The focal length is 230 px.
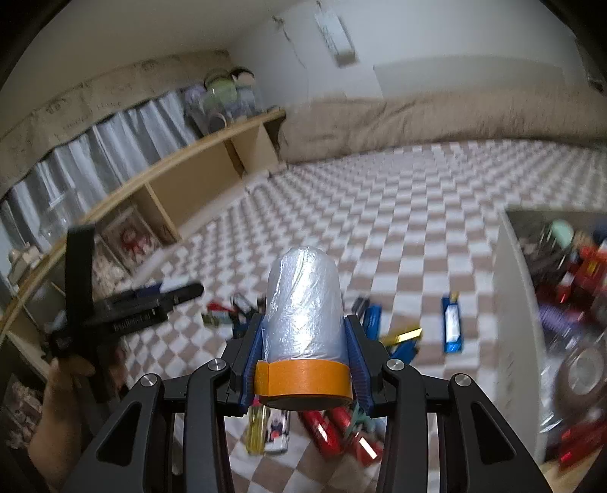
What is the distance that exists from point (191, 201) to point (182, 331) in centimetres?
81.1

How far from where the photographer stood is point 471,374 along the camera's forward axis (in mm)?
174

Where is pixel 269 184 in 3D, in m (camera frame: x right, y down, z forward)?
(-0.159, -0.336, 0.973)

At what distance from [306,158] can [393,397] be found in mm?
1119

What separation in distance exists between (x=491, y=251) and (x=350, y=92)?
46.33 inches

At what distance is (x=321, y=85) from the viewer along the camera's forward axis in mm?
1061

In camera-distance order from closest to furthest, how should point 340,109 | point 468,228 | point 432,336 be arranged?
point 432,336 < point 468,228 < point 340,109

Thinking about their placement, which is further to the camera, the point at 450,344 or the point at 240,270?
the point at 240,270

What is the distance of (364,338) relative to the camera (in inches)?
3.70

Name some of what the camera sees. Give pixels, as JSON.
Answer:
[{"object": "orange tape band", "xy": [305, 379]}, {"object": "container", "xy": [511, 303]}]

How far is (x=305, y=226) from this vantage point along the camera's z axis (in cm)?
59.1

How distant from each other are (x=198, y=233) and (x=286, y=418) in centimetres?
70.9

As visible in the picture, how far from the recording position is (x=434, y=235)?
372 mm

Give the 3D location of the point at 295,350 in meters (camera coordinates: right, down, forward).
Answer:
(-0.004, 0.036, 0.091)

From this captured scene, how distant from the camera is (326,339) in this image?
0.316ft

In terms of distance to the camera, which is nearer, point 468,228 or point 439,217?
point 468,228

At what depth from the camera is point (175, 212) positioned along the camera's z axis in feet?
3.076

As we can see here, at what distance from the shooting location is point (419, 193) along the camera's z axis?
0.507 metres
